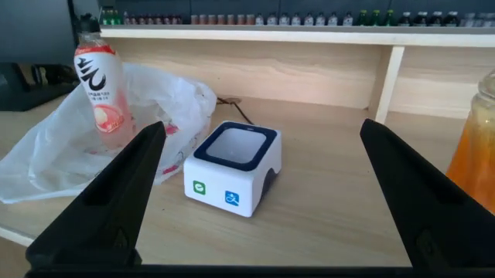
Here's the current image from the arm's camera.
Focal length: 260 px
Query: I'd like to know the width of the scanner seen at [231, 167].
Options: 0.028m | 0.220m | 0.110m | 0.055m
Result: 0.110m
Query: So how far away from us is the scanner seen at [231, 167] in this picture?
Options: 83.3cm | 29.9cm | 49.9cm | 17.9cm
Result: 29.9cm
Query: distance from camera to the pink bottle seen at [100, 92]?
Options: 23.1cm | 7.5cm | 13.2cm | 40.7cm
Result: 40.7cm
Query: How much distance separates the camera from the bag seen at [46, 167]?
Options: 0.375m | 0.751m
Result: 0.375m
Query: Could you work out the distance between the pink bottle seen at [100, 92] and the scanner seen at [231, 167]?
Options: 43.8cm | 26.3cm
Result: 26.3cm
